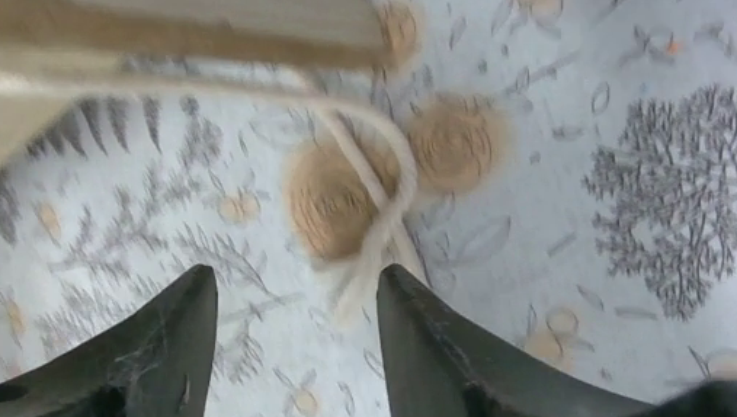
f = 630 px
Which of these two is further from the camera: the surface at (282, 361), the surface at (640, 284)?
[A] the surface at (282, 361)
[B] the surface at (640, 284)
[A]
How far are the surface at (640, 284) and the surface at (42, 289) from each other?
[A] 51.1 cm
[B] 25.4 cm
[B]
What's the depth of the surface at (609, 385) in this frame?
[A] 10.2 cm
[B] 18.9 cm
[B]
